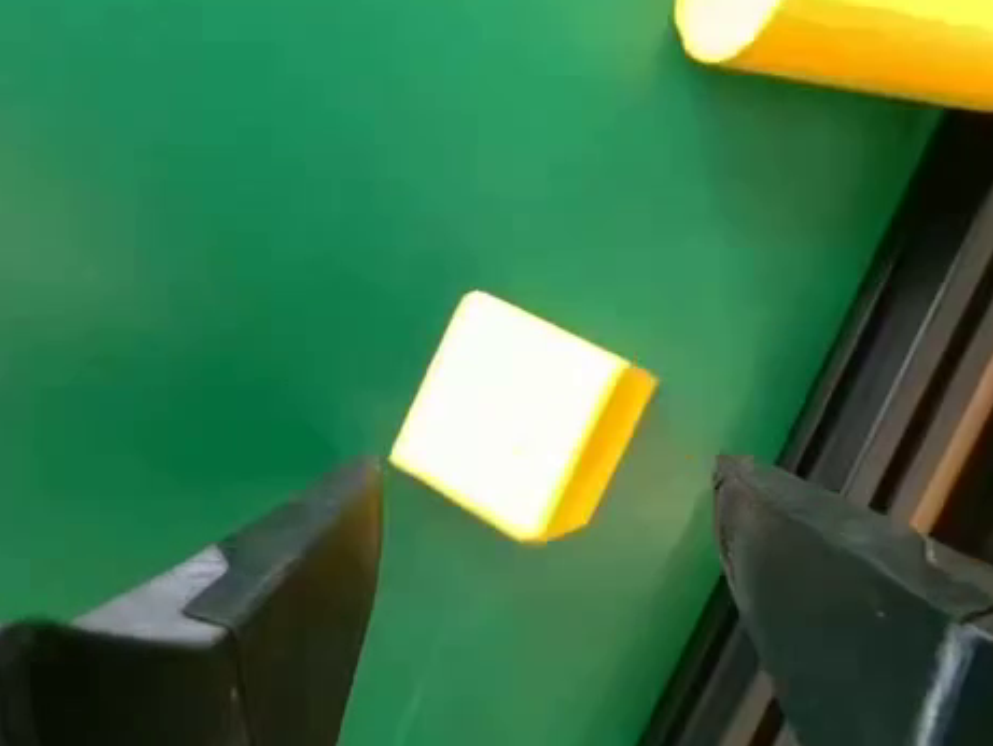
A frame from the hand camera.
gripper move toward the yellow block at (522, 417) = Left 0.006 metres; up 0.009 metres; forward 0.005 metres.
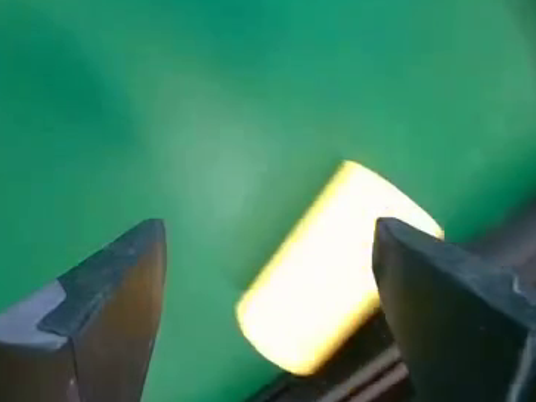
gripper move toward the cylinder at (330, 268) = Right 0.025 metres; down 0.041 metres; forward 0.050 metres.
